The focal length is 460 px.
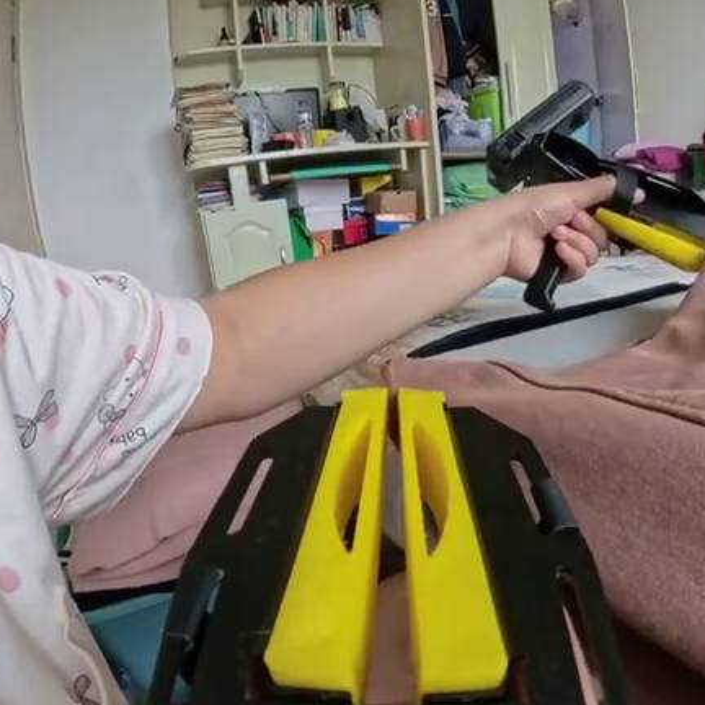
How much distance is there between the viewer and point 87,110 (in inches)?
115.84

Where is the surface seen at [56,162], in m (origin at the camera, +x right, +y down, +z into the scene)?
(-2.196, -1.445, 2.937)

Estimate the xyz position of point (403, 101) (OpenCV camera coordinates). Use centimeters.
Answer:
(35.9, -193.4, 330.0)

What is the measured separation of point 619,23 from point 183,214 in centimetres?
387.7

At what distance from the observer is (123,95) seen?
3.008 meters

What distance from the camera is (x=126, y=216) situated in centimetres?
321.6

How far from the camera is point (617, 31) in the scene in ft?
9.888

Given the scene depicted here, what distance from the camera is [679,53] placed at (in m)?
2.591

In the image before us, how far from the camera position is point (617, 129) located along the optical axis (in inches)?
130.54

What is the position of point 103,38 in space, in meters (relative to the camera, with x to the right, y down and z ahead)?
(-1.918, -2.422, 2.850)

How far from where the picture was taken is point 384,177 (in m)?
3.456

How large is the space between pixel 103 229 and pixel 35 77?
53.64 inches

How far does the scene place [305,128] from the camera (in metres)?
2.966

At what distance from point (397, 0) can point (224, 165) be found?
193.6cm

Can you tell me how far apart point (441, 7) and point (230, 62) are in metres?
1.659

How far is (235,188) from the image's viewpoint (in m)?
2.875

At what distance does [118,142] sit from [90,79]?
0.577 m

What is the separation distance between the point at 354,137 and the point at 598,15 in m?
2.495
